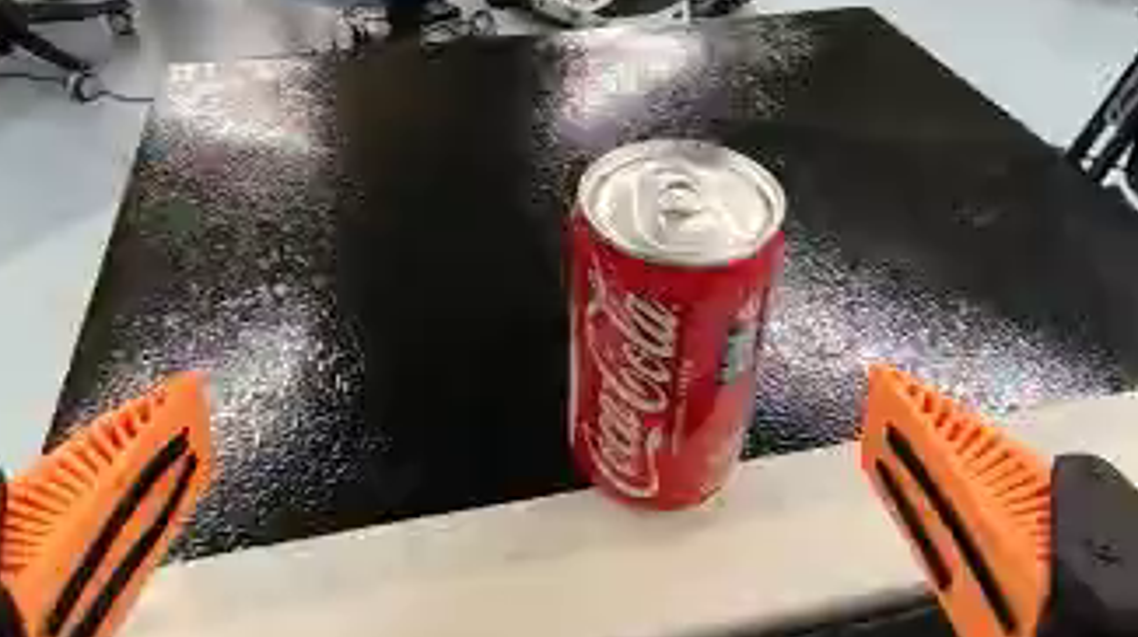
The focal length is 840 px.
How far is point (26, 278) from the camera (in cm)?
153.0
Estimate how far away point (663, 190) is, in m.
0.225
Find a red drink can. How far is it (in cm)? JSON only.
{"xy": [674, 334], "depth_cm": 21.3}
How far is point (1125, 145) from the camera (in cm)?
119.3
